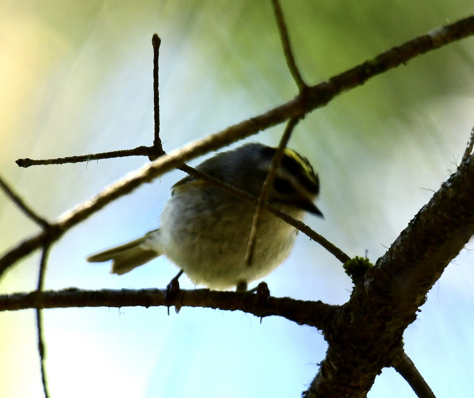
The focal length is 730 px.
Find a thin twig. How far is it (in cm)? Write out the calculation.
Pixel: (270, 208)
Opposite edges: (182, 164), (350, 258)
Apparent size = √((350 − 182)² + (258 − 164)²) = 193 px
Actual size ≈ 5.7 cm
Distance from the camera = focal length × actual size / apparent size = 730 × 5.7 / 193 = 21.6 cm
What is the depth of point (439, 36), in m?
0.18
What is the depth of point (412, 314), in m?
0.21
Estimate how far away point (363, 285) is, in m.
0.21
